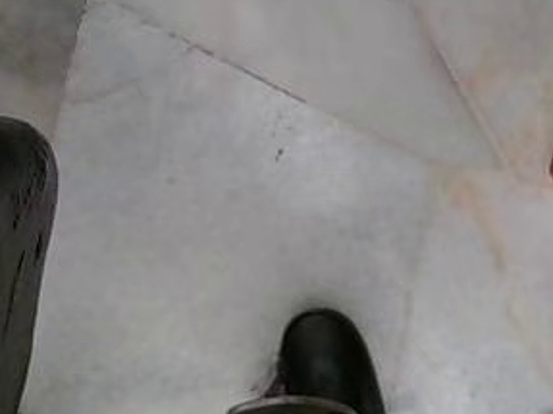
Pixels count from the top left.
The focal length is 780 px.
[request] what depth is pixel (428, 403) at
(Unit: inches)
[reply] 24.5 in
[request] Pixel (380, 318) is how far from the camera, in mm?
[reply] 623 mm
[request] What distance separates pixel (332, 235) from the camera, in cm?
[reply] 62.5 cm
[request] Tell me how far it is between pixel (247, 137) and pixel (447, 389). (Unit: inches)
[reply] 9.6 in
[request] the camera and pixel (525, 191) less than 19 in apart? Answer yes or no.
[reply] no
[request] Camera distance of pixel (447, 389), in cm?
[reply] 62.0 cm
